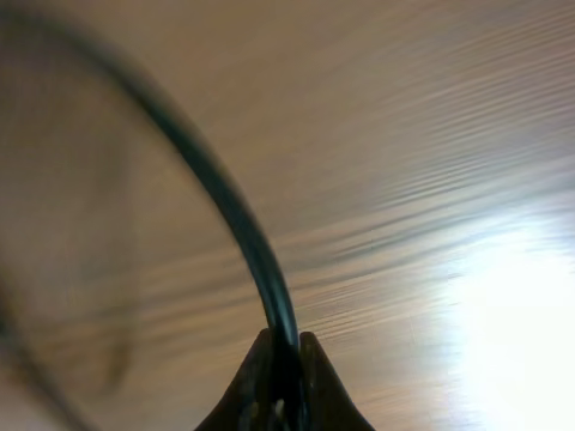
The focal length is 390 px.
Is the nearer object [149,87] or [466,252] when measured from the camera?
[149,87]

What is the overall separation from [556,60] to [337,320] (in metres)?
0.149

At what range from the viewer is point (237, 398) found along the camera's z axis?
0.204ft

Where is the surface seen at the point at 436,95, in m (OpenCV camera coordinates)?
(0.063, -0.051, 0.162)

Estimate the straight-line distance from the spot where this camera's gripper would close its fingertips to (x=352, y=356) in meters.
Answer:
0.114

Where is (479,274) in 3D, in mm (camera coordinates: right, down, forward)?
(93, 29, 186)

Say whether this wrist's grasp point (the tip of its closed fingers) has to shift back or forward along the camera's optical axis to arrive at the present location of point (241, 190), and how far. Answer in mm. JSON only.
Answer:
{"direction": "forward", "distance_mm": 77}

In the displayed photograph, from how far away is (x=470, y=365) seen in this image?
201mm

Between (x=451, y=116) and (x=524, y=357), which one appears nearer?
(x=451, y=116)

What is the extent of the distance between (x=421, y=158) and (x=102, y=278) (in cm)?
15.6

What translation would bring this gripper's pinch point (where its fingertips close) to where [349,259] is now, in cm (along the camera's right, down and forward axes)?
(2.8, -1.4, 8.8)

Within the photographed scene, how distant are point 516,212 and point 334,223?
85mm

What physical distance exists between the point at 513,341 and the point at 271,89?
0.174 m

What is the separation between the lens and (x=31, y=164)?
0.167m

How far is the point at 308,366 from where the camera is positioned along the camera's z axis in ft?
0.239

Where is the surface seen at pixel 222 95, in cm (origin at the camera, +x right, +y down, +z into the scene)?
(-2.7, -5.0, 16.1)

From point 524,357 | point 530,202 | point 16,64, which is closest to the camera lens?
point 16,64

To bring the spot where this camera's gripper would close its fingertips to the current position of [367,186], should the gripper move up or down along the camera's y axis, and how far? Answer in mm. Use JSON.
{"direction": "up", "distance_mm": 48}

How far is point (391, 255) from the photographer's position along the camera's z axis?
0.183 m

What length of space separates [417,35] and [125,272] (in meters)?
0.165

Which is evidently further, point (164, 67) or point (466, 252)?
point (466, 252)

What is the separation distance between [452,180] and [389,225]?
34 mm

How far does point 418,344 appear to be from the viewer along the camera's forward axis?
19.7 cm

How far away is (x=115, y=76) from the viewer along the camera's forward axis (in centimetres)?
15.8

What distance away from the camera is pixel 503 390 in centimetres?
20.7

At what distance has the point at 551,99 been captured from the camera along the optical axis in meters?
0.164

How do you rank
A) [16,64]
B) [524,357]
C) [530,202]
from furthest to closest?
[524,357]
[530,202]
[16,64]
